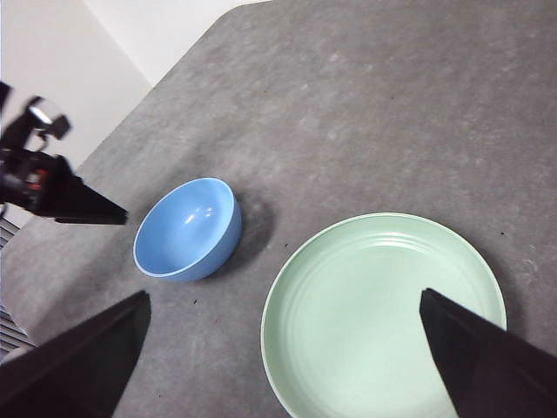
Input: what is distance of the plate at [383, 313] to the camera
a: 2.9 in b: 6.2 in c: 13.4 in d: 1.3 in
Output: c
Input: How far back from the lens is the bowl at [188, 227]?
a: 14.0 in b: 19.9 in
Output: b
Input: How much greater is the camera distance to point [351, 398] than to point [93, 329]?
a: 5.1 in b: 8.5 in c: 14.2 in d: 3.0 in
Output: b
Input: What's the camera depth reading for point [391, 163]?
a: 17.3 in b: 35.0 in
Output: a
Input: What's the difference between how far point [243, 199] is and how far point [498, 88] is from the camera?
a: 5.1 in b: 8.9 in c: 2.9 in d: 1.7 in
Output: c
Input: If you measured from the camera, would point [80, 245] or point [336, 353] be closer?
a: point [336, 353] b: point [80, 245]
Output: a
